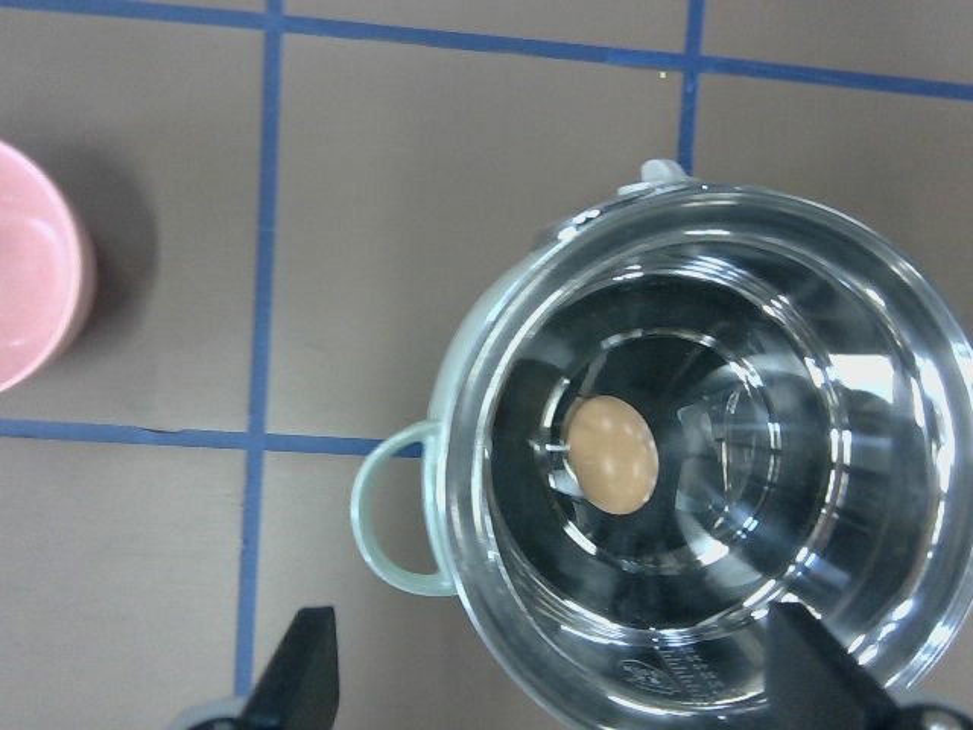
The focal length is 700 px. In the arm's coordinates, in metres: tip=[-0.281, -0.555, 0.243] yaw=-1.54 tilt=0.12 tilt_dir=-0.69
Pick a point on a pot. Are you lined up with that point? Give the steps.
Pot: pixel (476, 525)
Spot straight below the gripper: (498, 504)
Offset right in the image: about -0.009 m
Offset up in the image: about -0.006 m
Image right, in the arm's axes = (cos(yaw), sin(yaw)) = (cos(-1.54), sin(-1.54)) = (0.031, -1.000)
Image up, in the arm's axes = (-sin(yaw), cos(yaw)) = (1.000, 0.031)
Move = offset right * image right + offset up * image up = -0.009 * (0.031, -1.000) + (-0.006) * (1.000, 0.031) = (-0.006, 0.009) m
New position = tip + move = (-0.281, -0.555) + (-0.006, 0.009) = (-0.287, -0.546) m
Distance to move = sqrt((-0.006)^2 + 0.009^2) = 0.011 m
Lined up (within 0.02 m)? 0.011 < 0.02, so yes
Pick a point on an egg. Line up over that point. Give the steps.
Egg: pixel (611, 453)
Spot straight below the gripper: (498, 504)
Offset right in the image: about 0.058 m
Offset up in the image: about 0.013 m
Image right, in the arm's axes = (cos(yaw), sin(yaw)) = (cos(-1.54), sin(-1.54)) = (0.031, -1.000)
Image up, in the arm's axes = (-sin(yaw), cos(yaw)) = (1.000, 0.031)
Move = offset right * image right + offset up * image up = 0.058 * (0.031, -1.000) + 0.013 * (1.000, 0.031) = (0.015, -0.058) m
New position = tip + move = (-0.281, -0.555) + (0.015, -0.058) = (-0.266, -0.613) m
Distance to move = sqrt(0.015^2 + (-0.058)^2) = 0.060 m
Already lined up (within 0.02 m)? 0.060 >= 0.02, so no
